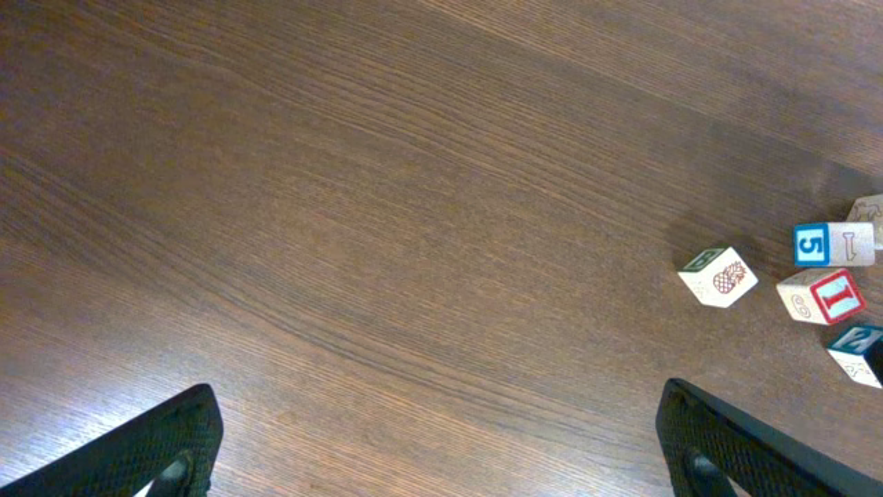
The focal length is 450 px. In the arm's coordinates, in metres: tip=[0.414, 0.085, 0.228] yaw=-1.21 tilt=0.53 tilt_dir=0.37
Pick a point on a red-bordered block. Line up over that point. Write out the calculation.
Red-bordered block: pixel (838, 297)
Going straight down, the gripper lands at: (442, 318)
Offset right in the picture ~ 0.269 m
Offset up in the picture ~ 0.019 m
Picture right, in the arm's axes = (cos(yaw), sin(yaw)) = (cos(-1.21), sin(-1.21)) = (0.353, -0.936)
Picture up, in the arm's axes = (-sin(yaw), cos(yaw)) = (0.936, 0.353)
Move = offset right * picture right + offset up * picture up = 0.269 * (0.353, -0.936) + 0.019 * (0.936, 0.353) = (0.113, -0.245) m
Goal = tip + move = (0.414, 0.085) + (0.113, -0.245) = (0.527, -0.160) m
Length of the move = sqrt(0.113**2 + (-0.245)**2) = 0.270 m
Lined up already (within 0.02 m)? 0.270 >= 0.02, so no
